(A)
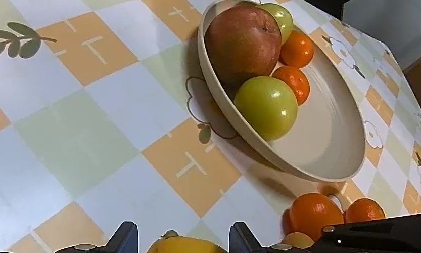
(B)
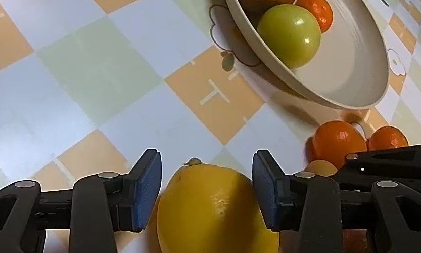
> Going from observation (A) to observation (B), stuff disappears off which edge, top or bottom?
top
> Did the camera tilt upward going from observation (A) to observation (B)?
no
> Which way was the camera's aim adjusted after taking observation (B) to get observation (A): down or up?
up
